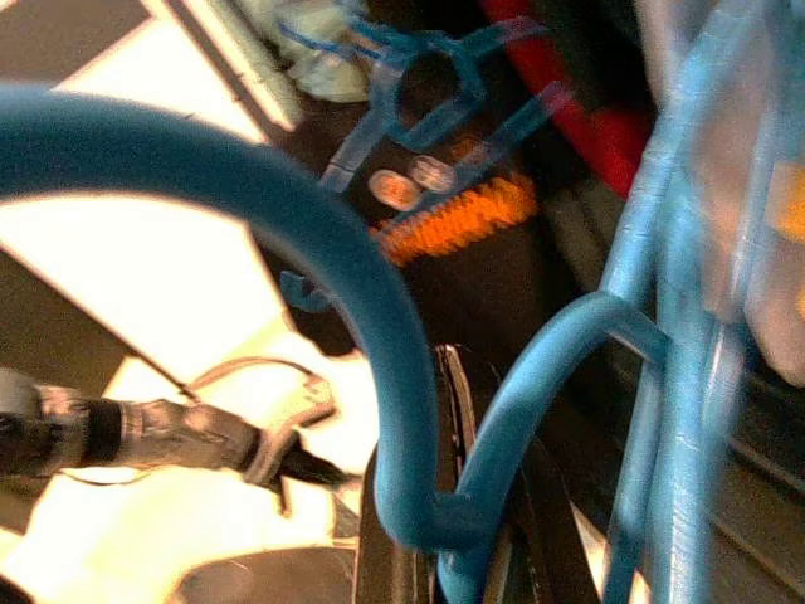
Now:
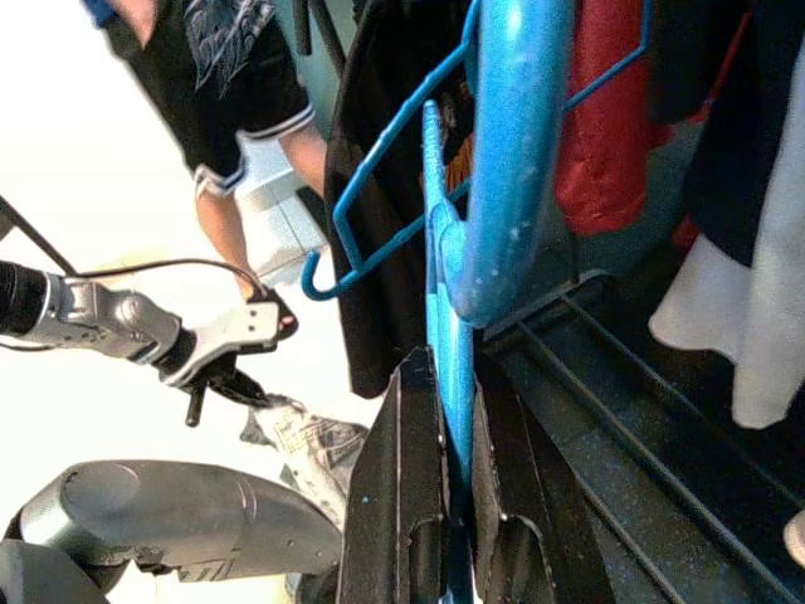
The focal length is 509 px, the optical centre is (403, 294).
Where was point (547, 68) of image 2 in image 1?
moved
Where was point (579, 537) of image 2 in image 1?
on the gripper
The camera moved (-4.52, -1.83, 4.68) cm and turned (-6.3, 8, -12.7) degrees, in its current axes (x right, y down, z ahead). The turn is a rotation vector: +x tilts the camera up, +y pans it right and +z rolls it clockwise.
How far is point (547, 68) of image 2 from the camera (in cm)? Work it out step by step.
In image 1: it moved, so can't triangulate
Depth ≈ 5.2 cm
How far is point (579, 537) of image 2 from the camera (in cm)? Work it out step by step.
In image 1: it moves with the camera, so can't triangulate
Depth ≈ 6.4 cm
